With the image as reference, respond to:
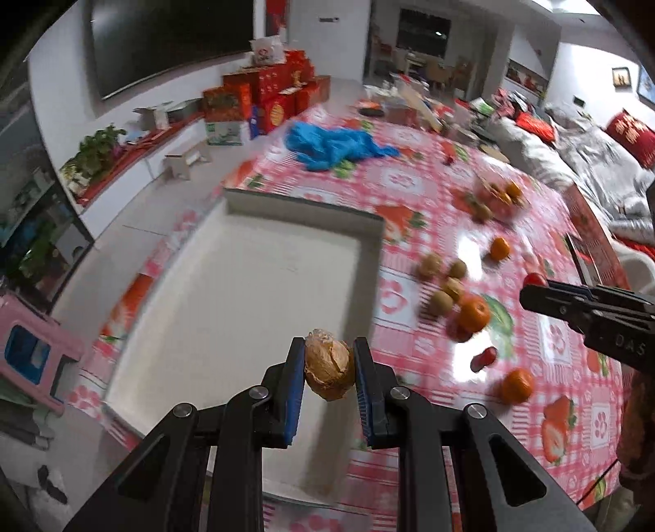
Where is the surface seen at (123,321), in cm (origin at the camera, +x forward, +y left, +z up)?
(19.2, 21.2, -4.2)

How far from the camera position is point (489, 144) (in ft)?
2.14

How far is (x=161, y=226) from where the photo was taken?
3.537ft

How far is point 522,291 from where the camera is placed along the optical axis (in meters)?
0.14

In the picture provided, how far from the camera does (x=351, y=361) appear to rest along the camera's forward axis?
108 mm

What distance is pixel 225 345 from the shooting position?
21.2 cm

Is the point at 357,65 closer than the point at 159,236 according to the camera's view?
No

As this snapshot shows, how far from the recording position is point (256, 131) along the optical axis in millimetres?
1661

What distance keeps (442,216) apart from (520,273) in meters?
0.15

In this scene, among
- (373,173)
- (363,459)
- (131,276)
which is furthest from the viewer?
(131,276)

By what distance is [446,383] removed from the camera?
0.20m

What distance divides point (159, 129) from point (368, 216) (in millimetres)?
1747

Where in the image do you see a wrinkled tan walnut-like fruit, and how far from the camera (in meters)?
[328,369], 0.103 meters

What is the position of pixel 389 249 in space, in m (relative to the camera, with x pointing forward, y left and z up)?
(0.299, -0.072, 0.037)

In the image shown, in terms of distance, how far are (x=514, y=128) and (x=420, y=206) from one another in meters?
2.17

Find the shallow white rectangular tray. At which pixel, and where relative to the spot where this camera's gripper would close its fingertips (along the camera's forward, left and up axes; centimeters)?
(246, 287), offset (12.0, 8.6, 2.8)

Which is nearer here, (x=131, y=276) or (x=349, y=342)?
(x=349, y=342)

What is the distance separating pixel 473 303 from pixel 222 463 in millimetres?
249

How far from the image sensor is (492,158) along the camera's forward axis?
0.53m
